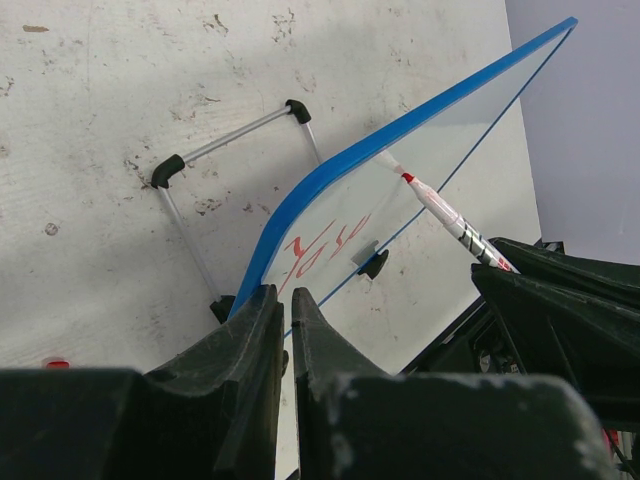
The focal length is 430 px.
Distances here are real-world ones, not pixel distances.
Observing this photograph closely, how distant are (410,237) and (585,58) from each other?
511mm

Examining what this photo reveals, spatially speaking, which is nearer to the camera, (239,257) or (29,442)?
(29,442)

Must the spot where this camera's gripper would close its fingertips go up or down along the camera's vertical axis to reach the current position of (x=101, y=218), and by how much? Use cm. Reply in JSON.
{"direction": "up", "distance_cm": 3.2}

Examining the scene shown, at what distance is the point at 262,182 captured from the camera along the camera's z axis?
1.110 ft

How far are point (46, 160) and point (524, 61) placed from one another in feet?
0.908

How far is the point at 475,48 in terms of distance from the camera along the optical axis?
0.628 metres

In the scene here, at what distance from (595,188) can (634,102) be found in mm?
146

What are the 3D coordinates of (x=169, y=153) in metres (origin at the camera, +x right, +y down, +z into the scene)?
(-0.100, -0.057, 0.283)

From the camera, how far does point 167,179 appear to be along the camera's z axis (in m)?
0.275

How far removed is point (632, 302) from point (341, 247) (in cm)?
14.6

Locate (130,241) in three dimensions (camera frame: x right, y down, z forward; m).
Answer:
(-0.117, 0.001, 0.261)

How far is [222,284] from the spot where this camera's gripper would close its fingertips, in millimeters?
171

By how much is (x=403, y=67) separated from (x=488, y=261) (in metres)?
0.336

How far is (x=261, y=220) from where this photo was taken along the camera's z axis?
33.7cm

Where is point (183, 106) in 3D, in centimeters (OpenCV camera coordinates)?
(-9.4, -9.1, 29.2)

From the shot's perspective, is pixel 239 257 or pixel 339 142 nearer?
pixel 239 257

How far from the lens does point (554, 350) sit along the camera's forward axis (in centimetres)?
22.5

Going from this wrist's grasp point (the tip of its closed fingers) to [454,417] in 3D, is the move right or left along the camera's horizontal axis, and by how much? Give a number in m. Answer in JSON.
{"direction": "right", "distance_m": 0.022}

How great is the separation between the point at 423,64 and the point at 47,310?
0.470 m

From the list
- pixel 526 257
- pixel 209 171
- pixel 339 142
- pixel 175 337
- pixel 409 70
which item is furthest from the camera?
pixel 409 70

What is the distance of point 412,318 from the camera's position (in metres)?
0.481

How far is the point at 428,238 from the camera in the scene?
51.1cm

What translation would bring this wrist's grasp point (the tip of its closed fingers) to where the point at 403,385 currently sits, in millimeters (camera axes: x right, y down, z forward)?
(19, -8, -116)

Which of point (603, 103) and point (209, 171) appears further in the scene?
point (603, 103)

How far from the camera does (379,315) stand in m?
0.437

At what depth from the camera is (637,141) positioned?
71.6 centimetres

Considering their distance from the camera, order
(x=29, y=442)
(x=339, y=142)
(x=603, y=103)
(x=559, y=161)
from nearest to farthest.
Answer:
1. (x=29, y=442)
2. (x=339, y=142)
3. (x=603, y=103)
4. (x=559, y=161)
